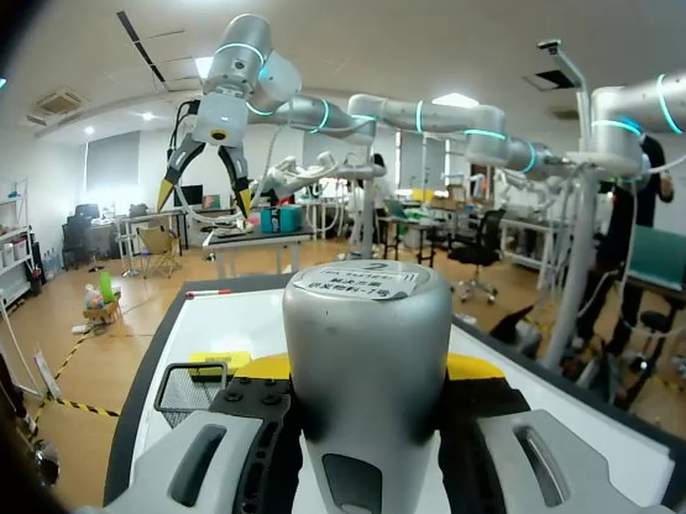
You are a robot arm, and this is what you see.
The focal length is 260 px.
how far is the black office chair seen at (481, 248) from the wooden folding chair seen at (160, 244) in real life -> 380.2 cm.
